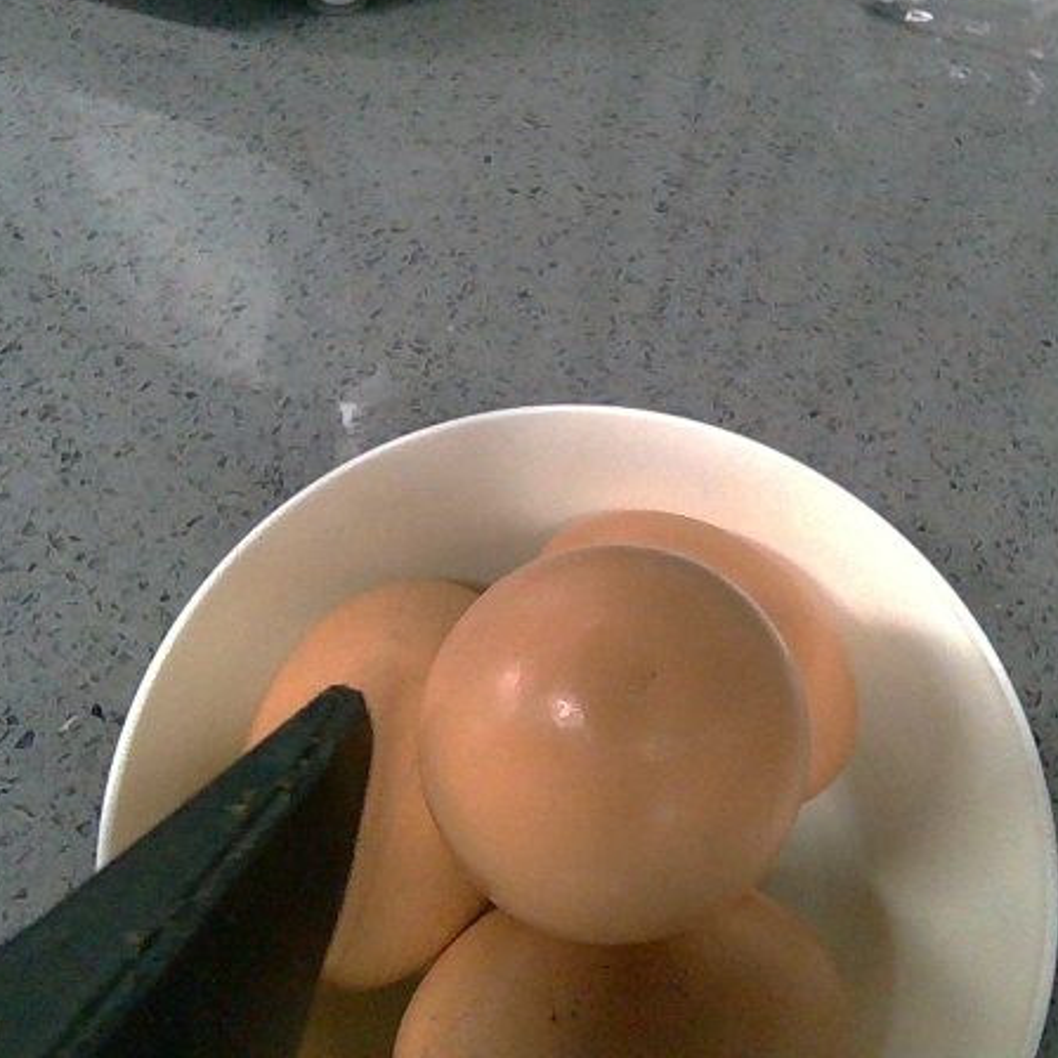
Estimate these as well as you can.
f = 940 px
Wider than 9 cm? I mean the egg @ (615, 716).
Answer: nope
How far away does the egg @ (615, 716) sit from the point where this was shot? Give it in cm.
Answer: roughly 8.7 cm
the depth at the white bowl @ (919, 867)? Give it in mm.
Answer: roughly 132 mm
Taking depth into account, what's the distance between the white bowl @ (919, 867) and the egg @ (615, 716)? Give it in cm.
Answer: roughly 7.0 cm
